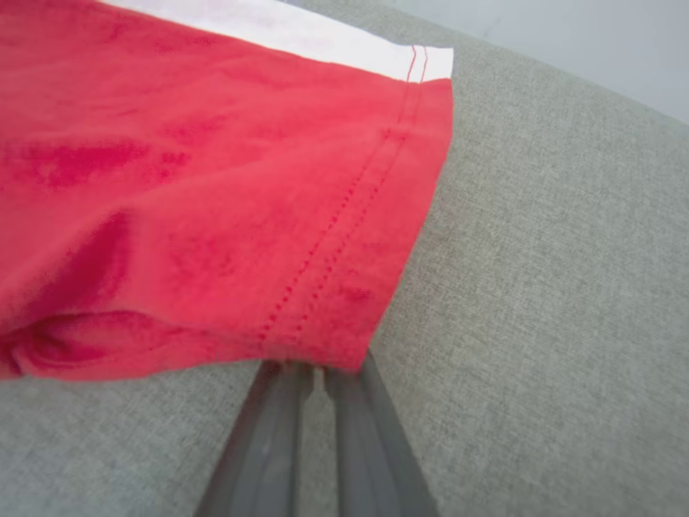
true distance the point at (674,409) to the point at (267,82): 16.8 cm
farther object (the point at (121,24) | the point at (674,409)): the point at (121,24)
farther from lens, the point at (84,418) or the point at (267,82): the point at (267,82)
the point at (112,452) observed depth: 8.4 cm
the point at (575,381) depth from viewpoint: 10.4 cm
